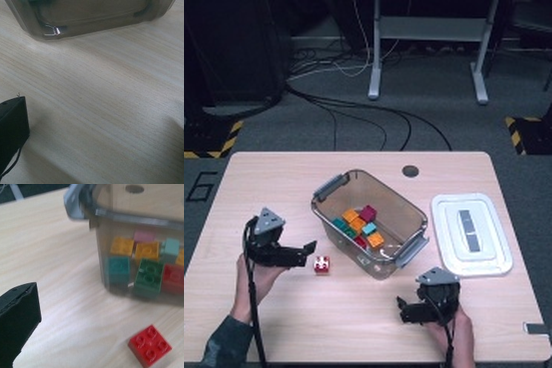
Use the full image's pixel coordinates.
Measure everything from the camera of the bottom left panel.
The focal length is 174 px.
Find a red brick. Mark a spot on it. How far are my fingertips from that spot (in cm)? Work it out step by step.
Where the fingertips would meet: pixel (122, 291), depth: about 11.4 cm
Red brick: pixel (149, 345), depth: about 17.8 cm
Ahead = object depth - fingertip depth = 17.8 - 11.4 = 6.4 cm
Right of the fingertips: about 3.3 cm
Down from the fingertips: about 5.9 cm
Distance = sqrt(ahead^2 + right^2 + down^2) = sqrt(6.4^2 + 3.3^2 + 5.9^2) = 9.3 cm
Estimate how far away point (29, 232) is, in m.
0.31
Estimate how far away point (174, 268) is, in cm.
16.4
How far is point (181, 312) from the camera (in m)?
0.22
